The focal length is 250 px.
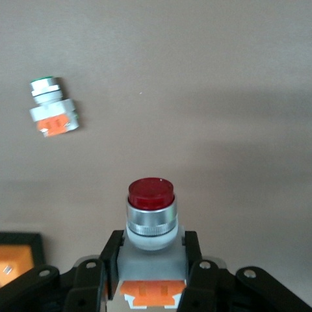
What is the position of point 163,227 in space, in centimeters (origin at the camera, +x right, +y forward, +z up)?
(0.4, 13.0, -3.7)

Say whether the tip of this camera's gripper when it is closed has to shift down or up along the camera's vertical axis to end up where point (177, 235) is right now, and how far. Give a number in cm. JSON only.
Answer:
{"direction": "up", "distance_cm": 1.8}

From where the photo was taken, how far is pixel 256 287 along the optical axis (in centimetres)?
9.7

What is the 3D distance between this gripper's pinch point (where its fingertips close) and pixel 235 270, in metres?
0.258

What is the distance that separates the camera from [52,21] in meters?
0.278

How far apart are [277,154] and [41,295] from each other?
291 mm

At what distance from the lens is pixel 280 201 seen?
1.074ft

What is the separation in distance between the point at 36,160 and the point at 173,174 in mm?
176

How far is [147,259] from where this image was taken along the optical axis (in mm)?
132

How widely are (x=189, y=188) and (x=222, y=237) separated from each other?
3.57 inches

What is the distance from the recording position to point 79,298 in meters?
0.090

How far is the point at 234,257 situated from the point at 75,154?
265mm

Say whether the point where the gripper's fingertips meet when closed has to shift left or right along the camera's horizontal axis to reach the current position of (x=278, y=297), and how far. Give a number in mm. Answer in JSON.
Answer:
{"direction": "right", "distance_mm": 47}

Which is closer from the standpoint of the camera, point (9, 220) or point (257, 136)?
point (257, 136)

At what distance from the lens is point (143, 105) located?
0.299m

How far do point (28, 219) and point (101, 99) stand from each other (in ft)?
0.662

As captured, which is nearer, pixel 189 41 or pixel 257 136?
pixel 189 41

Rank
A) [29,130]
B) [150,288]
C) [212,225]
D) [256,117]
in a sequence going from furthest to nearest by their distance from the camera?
1. [212,225]
2. [29,130]
3. [256,117]
4. [150,288]

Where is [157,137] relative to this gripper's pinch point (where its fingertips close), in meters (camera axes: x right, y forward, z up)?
(0.003, 0.146, 0.087)

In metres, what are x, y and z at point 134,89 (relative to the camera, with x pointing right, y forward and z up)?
(-0.025, 0.294, 0.076)

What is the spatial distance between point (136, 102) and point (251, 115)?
0.454ft

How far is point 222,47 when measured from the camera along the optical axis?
0.901 feet

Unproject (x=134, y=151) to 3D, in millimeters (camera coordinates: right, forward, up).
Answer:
(-26, 318, 5)

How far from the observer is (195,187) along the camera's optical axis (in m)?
0.327

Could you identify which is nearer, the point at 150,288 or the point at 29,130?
the point at 150,288

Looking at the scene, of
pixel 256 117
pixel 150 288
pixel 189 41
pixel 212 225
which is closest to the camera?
pixel 150 288

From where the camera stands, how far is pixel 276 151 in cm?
30.6
